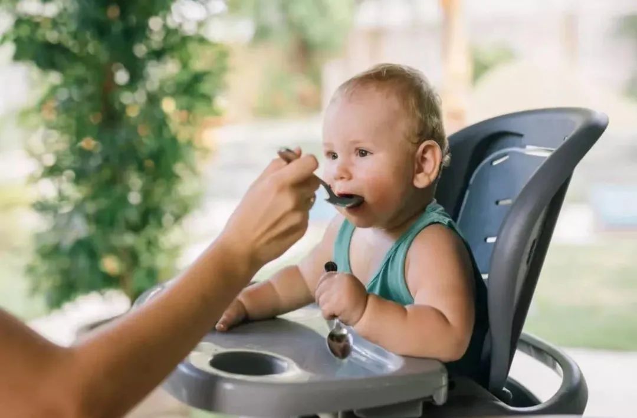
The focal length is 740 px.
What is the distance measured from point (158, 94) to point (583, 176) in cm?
238

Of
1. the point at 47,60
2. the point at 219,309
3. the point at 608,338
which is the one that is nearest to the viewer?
the point at 219,309

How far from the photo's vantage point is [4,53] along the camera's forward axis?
241 centimetres

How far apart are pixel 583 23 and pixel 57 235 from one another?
2585 mm

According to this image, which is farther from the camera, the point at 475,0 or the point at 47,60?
the point at 475,0

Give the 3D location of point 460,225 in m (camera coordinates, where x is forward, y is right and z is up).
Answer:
(1.17, 0.23, -0.03)

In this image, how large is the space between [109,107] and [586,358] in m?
1.71

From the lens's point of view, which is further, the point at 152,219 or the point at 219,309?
the point at 152,219

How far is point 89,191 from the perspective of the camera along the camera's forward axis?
207cm

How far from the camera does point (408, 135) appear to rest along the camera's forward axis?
0.97 m

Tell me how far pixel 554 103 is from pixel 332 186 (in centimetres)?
272

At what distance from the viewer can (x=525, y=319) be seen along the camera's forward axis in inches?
37.2

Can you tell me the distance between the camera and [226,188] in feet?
12.0

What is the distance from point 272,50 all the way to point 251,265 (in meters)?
2.71

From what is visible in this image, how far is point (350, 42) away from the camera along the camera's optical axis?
11.0 ft

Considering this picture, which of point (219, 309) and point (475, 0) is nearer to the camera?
point (219, 309)

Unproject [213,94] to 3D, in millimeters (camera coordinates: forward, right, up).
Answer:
(2133, -305, 332)

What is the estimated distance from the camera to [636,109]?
11.4 feet

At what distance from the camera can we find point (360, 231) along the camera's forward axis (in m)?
1.07

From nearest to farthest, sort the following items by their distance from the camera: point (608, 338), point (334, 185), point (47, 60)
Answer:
point (334, 185) < point (47, 60) < point (608, 338)

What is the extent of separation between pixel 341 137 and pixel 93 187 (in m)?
1.27

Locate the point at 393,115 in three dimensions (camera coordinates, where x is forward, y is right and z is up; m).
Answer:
(0.96, 0.10, 0.12)

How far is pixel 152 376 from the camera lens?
25.7 inches
